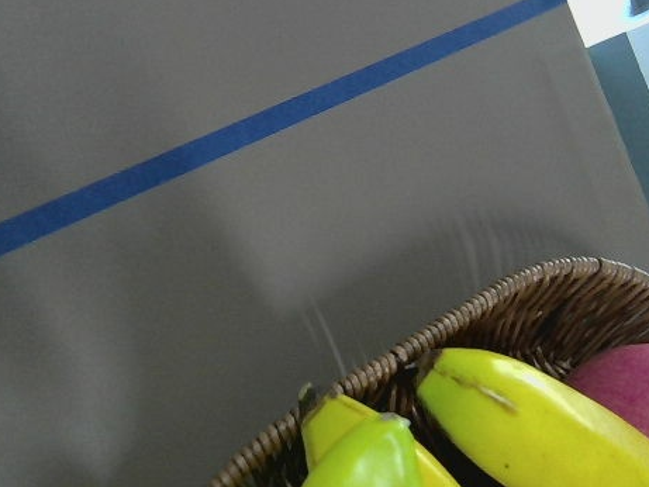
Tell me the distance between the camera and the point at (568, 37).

The camera sees the point at (568, 37) at a depth of 13.4 inches.

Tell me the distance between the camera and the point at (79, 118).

The camera sees the point at (79, 118) at a depth of 8.9 inches.

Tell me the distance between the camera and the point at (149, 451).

The camera sees the point at (149, 451) at a depth of 9.0 inches.

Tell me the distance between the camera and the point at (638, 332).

The camera sees the point at (638, 332) at a depth of 12.1 inches.

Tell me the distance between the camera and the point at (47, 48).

The camera sees the point at (47, 48) at a depth of 8.7 inches.

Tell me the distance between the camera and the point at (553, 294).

The camera sees the point at (553, 294) at a depth of 11.0 inches.

